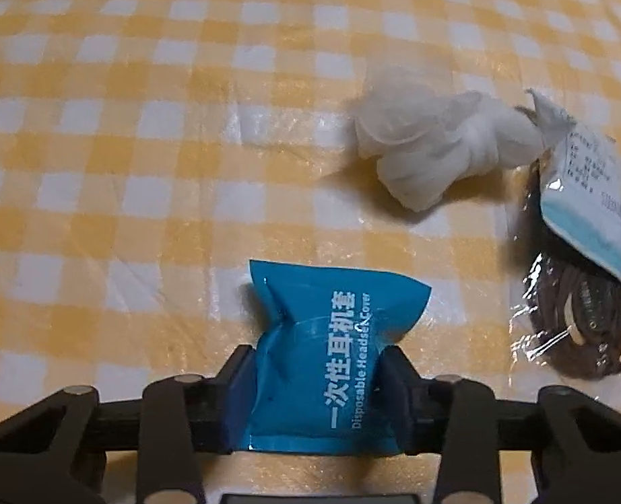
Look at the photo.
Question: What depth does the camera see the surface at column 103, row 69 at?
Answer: 21.9 cm

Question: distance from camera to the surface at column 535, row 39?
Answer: 27.2 cm

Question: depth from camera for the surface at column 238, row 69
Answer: 22.9 cm

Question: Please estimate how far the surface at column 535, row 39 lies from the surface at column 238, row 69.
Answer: 18.6 cm

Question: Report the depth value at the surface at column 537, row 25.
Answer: 27.9 cm

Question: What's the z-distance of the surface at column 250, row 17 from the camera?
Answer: 24.7 cm

